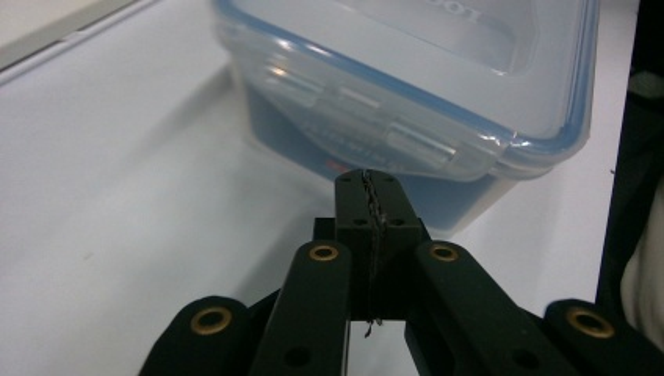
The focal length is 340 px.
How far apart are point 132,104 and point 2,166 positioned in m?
0.056

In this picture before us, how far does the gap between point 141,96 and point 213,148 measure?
0.050 m

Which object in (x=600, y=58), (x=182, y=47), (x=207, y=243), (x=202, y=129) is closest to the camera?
(x=207, y=243)

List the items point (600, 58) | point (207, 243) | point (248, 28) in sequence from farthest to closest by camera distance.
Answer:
point (600, 58) > point (207, 243) > point (248, 28)

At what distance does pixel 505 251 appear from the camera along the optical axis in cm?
14.6

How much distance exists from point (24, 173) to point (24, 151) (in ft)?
0.039

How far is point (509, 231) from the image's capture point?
15.2cm

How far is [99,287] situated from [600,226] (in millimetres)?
214

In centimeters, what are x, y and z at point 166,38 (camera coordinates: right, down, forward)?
(-9.4, -8.6, 19.2)

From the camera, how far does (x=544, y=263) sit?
146 mm

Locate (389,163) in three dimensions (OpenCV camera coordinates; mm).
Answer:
(20, -9, 120)

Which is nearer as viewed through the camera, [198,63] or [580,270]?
[580,270]

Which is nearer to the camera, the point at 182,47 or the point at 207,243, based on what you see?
the point at 207,243

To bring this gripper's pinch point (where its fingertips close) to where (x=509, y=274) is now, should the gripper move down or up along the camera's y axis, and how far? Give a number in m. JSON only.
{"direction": "down", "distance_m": 0.029}

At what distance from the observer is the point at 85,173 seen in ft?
0.466

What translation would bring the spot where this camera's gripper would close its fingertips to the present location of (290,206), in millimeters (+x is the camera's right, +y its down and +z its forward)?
(-27, 0, 32)

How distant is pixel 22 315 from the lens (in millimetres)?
112

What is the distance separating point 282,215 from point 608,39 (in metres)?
0.279

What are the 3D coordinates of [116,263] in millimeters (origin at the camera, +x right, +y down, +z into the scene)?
(-79, 28, 124)

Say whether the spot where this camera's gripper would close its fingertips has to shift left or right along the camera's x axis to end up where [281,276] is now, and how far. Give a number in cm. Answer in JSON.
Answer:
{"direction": "left", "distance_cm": 2.9}

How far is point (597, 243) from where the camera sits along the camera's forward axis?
155 mm

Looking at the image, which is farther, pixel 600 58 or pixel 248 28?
pixel 600 58

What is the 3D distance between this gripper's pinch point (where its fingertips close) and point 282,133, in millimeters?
51

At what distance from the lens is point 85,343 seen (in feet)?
0.361

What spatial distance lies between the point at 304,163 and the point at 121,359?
0.098m

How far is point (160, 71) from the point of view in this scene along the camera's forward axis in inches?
7.02

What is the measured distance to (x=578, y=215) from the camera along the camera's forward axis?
162 millimetres
